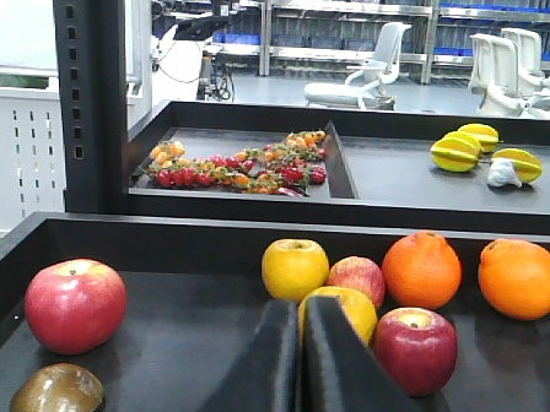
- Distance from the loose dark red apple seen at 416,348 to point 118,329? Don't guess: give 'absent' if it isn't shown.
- 12.2 inches
